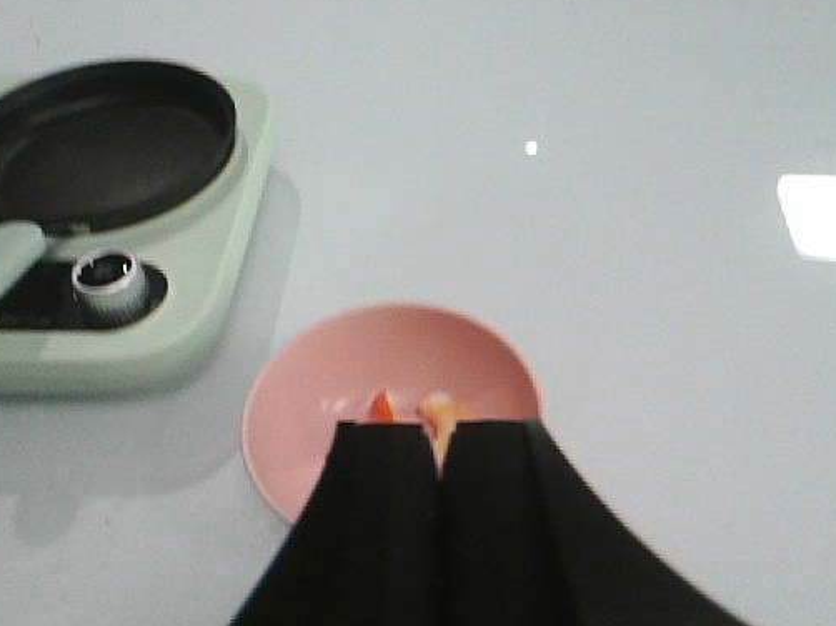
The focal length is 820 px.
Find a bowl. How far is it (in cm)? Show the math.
Location: (330, 407)
Edges: (243, 448), (501, 338)
Size in the image = sqrt((501 - 243)^2 + (448 - 338)^2) = 280 px
Physical size: about 13.1 cm
Distance from the camera = focal length * physical size / size in the image = 820 * 13.1 / 280 = 38.4 cm
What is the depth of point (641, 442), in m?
0.423
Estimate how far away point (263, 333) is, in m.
0.479
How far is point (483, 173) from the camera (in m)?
0.579
